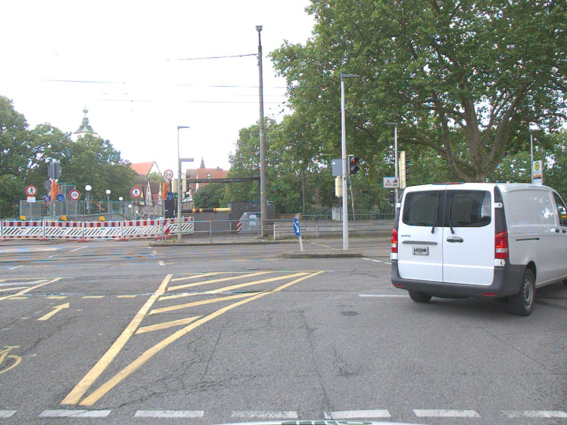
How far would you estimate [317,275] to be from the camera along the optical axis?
12.8 metres

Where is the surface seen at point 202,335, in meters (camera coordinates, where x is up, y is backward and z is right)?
(-1.43, -7.01, -0.98)

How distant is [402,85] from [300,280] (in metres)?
18.5

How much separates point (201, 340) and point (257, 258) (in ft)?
34.0

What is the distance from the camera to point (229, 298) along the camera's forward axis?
9.73 meters

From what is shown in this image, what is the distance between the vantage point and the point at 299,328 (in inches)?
297

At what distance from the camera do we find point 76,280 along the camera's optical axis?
12.8 m

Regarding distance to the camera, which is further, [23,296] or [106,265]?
[106,265]

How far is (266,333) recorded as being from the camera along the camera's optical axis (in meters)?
7.17

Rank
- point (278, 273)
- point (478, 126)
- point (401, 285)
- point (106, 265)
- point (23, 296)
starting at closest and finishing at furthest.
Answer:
point (401, 285) < point (23, 296) < point (278, 273) < point (106, 265) < point (478, 126)

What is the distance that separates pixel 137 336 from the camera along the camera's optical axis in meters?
6.92

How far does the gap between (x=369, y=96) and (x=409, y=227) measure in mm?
20899

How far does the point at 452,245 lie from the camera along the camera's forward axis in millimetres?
7952

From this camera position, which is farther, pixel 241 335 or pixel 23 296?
pixel 23 296

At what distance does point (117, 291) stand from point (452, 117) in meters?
31.6

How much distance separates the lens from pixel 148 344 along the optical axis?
21.6 feet

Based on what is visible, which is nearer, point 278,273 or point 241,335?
point 241,335

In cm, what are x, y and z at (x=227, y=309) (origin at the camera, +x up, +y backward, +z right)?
(-140, -871, -84)

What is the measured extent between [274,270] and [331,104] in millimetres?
18497

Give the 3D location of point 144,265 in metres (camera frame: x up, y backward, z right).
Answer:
(-1.39, -15.77, -3.81)

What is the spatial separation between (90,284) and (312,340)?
664cm

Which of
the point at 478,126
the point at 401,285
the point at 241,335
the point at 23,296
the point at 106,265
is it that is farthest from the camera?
the point at 478,126

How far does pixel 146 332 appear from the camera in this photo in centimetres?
718
